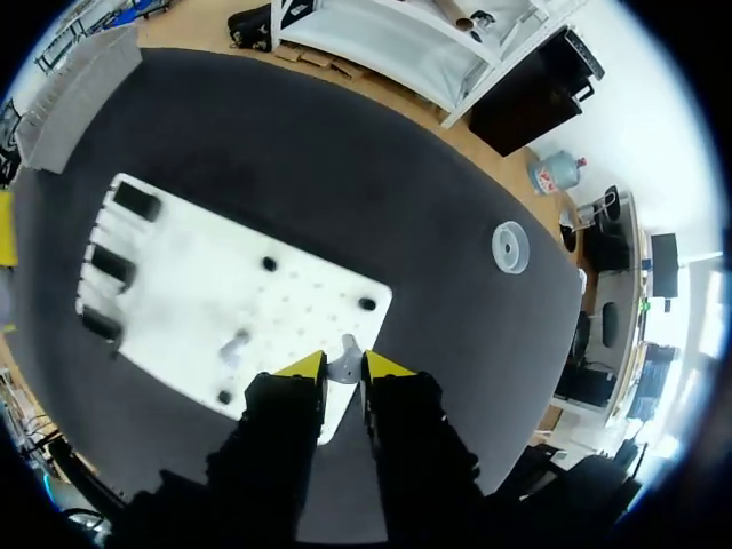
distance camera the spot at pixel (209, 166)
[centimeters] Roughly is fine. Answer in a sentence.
The z-distance from the camera to the spot at pixel (209, 166) is 18 cm.
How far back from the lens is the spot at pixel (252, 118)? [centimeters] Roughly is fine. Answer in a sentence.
From the lens, the spot at pixel (252, 118) is about 19 cm away.
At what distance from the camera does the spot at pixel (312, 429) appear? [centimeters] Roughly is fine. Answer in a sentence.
The spot at pixel (312, 429) sits 8 cm from the camera.
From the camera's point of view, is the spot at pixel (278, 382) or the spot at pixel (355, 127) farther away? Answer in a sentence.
Looking at the spot at pixel (355, 127) and the spot at pixel (278, 382), the one further back is the spot at pixel (355, 127).
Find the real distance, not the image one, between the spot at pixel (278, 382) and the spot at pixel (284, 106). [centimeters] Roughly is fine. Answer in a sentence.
Measured point to point, the spot at pixel (278, 382) and the spot at pixel (284, 106) are 23 cm apart.
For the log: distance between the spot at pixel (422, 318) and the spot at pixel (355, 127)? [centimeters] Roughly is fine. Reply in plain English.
Straight-line distance, the spot at pixel (422, 318) to the spot at pixel (355, 127): 19 cm.
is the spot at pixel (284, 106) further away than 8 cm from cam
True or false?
true
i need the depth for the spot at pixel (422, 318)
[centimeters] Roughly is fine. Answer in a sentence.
Seen from the camera, the spot at pixel (422, 318) lies at a depth of 21 cm.
